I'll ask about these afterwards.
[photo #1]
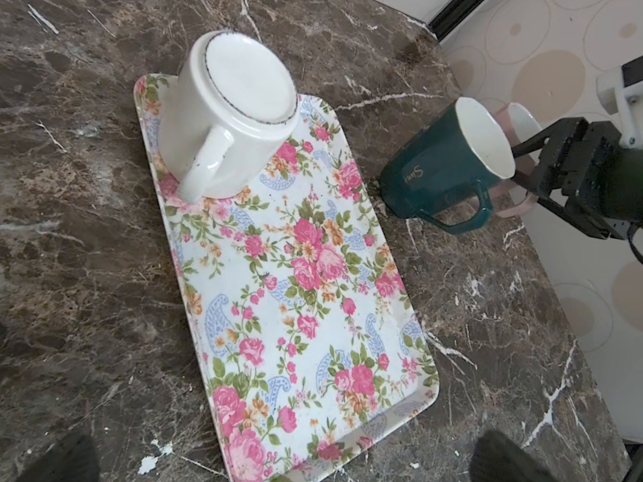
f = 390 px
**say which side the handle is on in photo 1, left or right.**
Left.

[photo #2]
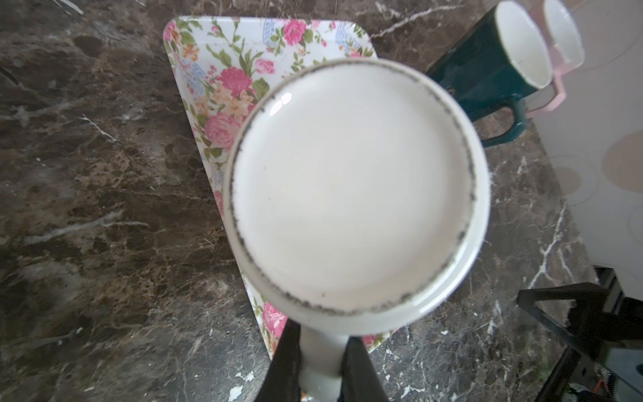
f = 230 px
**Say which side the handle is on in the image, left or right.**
Right.

